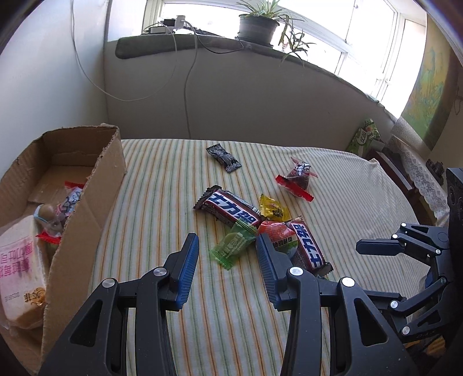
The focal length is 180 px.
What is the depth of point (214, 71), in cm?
47.5
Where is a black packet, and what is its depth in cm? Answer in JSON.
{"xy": [223, 158], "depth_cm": 24.5}
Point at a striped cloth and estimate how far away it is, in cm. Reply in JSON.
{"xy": [202, 303], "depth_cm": 12.5}
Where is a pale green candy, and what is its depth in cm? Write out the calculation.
Pixel: (233, 246)
Edge pixels: (218, 262), (251, 225)
Size in pixels = √((251 − 218)² + (262 − 225)²) = 50 px
True size ≈ 4.7 cm
Depth = focal length × true size ÷ size in pixels = 180 × 4.7 ÷ 50 = 16.9 cm
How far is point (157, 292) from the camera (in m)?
0.063
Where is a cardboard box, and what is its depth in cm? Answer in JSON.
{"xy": [86, 202], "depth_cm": 10.9}
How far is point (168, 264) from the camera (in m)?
0.083
